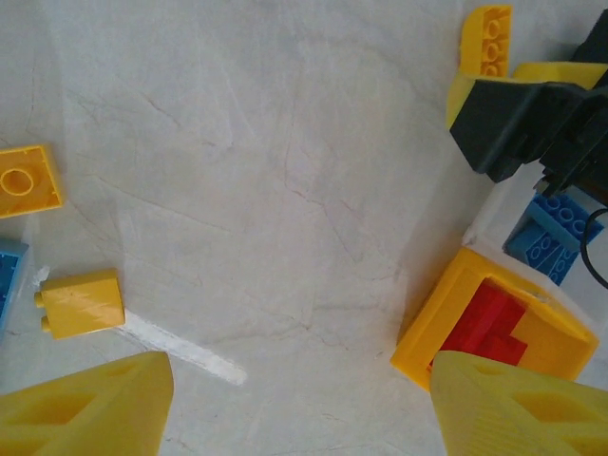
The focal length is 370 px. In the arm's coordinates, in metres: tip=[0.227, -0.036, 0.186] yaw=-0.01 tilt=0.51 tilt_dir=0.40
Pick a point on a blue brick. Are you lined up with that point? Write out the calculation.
Blue brick: pixel (558, 214)
Going straight down, the gripper lands at: (179, 223)
Error right in the picture ≈ 0.341 m
Error up in the picture ≈ -0.023 m, ignoring height (the point only appears above the landing spot because of the viewpoint)
Picture right, in the arm's axes = (cos(yaw), sin(yaw)) = (cos(-0.01), sin(-0.01)) = (1.000, -0.010)
Picture up, in the arm's axes = (-sin(yaw), cos(yaw)) = (0.010, 1.000)
Move = error right × picture right + error up × picture up = 0.341 × (1.000, -0.010) + (-0.023) × (0.010, 1.000) = (0.341, -0.026) m
Goal = tip + move = (0.227, -0.036) + (0.341, -0.026) = (0.568, -0.062) m
Length of the move = √(0.341² + (-0.026)²) = 0.342 m
Lined up (within 0.02 m)? 0.342 ≥ 0.02, so no
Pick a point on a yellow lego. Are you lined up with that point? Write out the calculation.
Yellow lego: pixel (83, 303)
Going straight down, the gripper lands at: (179, 223)
Error right in the picture ≈ -0.061 m
Error up in the picture ≈ -0.037 m
Picture right, in the arm's axes = (cos(yaw), sin(yaw)) = (cos(-0.01), sin(-0.01)) = (1.000, -0.010)
Picture up, in the arm's axes = (-sin(yaw), cos(yaw)) = (0.010, 1.000)
Move = error right × picture right + error up × picture up = -0.061 × (1.000, -0.010) + (-0.037) × (0.010, 1.000) = (-0.061, -0.036) m
Goal = tip + move = (0.227, -0.036) + (-0.061, -0.036) = (0.166, -0.072) m
Length of the move = √((-0.061)² + (-0.036)²) = 0.071 m
Lined up (within 0.02 m)? 0.071 ≥ 0.02, so no
